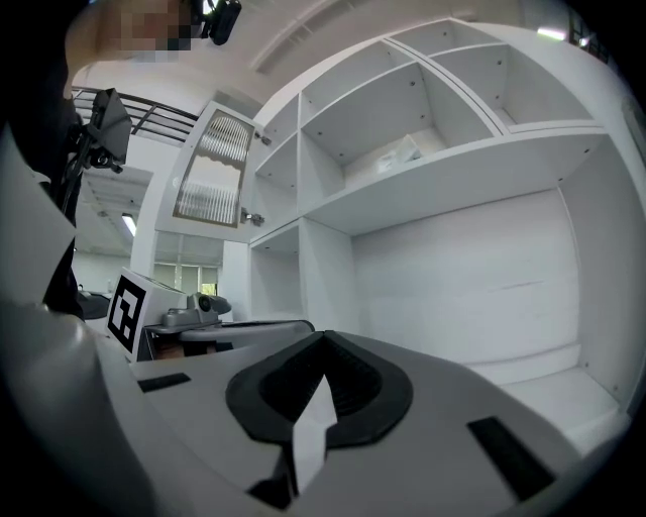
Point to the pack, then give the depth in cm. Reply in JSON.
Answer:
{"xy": [396, 153], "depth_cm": 23.6}

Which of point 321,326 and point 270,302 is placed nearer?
point 321,326

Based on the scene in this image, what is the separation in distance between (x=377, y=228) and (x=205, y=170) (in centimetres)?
62.3

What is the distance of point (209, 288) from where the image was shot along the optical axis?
5573 millimetres

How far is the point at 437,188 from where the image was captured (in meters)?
0.240

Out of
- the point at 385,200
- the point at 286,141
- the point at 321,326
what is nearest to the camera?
the point at 385,200

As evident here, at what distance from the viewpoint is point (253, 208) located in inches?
21.42

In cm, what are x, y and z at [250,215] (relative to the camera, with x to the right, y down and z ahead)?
(-27.5, -15.3, 52.2)

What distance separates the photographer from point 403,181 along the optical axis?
0.226 metres

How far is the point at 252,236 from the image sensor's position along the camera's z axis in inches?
20.56

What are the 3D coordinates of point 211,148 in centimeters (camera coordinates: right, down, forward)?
(-43.1, -41.0, 42.5)

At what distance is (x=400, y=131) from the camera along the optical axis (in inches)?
15.79

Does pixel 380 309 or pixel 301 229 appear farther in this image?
pixel 380 309

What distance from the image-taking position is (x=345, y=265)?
18.05 inches

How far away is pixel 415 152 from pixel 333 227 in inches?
10.88

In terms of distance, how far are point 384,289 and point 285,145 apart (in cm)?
58.7

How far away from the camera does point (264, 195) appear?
1.952 feet

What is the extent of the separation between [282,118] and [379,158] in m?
0.529
